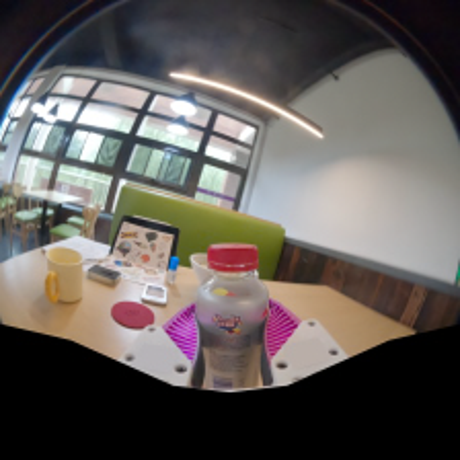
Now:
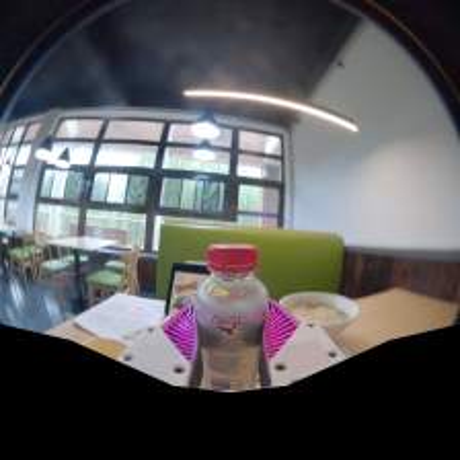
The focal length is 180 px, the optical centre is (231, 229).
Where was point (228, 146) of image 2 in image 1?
[204, 126]
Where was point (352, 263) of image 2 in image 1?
[289, 254]
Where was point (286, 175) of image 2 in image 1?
[251, 164]
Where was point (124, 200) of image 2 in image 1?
[95, 159]
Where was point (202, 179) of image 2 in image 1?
[170, 152]
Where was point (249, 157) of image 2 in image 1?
[221, 140]
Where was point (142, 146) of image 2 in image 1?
[124, 111]
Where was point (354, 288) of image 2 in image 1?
[287, 276]
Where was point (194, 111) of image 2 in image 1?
[180, 87]
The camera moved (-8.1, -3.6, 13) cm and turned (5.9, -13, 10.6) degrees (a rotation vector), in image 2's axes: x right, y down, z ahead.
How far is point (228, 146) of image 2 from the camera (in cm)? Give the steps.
Same point in image 1: (204, 126)
Lens distortion: too large to triangulate
Depth by eye ≈ 294.4 cm
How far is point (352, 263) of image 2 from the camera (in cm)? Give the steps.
Same point in image 1: (289, 254)
Lens distortion: too large to triangulate
Depth by eye ≈ 101.8 cm
